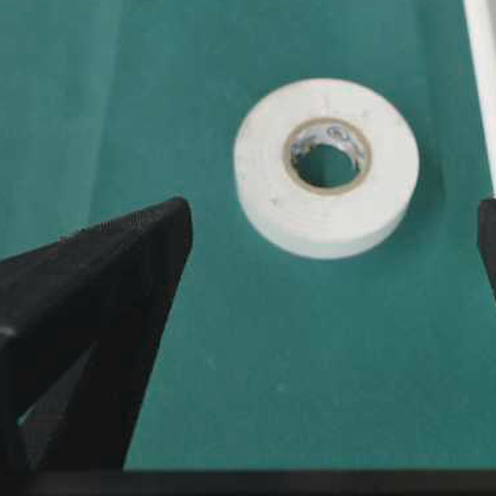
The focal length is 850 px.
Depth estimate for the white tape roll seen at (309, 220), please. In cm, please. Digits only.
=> 33.1
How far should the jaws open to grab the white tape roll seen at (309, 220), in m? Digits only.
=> 0.073
